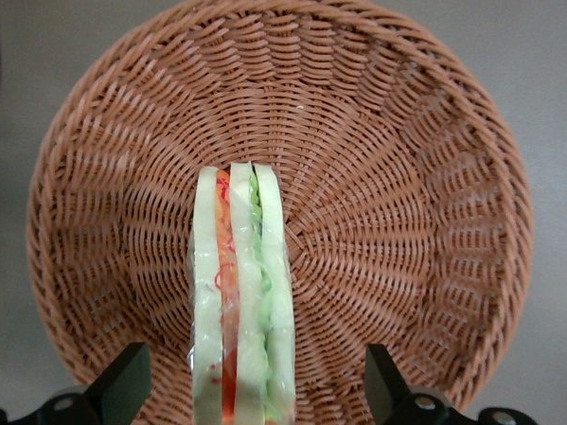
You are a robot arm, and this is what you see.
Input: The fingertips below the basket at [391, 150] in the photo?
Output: yes
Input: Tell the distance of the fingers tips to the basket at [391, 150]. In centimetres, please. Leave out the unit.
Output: 15.5
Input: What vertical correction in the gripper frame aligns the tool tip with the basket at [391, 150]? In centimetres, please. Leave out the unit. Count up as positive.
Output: 9.2
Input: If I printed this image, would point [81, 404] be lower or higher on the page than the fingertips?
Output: lower
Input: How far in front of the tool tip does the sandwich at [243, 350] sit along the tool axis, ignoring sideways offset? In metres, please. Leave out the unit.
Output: 0.007
